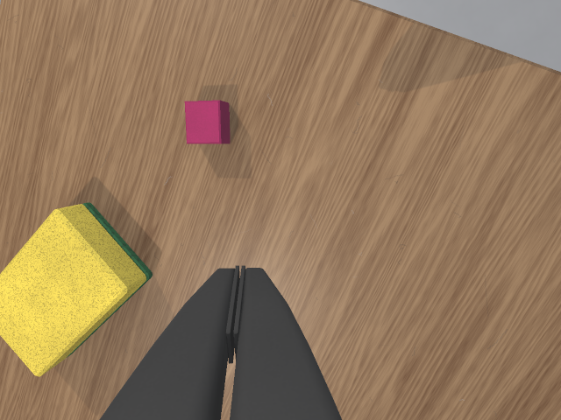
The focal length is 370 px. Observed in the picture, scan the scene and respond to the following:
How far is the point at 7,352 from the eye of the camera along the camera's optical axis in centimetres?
29.0

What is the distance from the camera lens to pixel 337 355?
22.8cm

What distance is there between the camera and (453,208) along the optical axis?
19.8 centimetres

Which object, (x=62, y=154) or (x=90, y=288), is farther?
(x=62, y=154)

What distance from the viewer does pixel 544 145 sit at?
18.4cm

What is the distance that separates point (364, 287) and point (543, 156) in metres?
0.114

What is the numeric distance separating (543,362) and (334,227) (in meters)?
0.135

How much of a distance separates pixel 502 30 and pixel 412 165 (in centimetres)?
74.4

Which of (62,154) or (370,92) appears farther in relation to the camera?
(62,154)

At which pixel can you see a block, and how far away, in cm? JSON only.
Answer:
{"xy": [207, 122], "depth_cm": 20.4}

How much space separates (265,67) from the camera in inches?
8.17

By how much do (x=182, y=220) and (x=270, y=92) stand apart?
0.096m

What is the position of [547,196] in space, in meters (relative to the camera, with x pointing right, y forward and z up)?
(0.135, 0.187, 0.007)

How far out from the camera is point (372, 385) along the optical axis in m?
0.226

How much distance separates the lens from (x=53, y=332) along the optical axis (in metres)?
0.237

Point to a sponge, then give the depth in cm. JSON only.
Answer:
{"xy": [66, 285], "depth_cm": 22.8}

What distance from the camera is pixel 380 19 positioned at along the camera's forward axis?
0.190 meters

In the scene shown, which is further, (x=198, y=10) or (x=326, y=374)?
(x=326, y=374)

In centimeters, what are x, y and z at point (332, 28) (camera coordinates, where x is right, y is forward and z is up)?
(2.8, 19.6, 9.7)
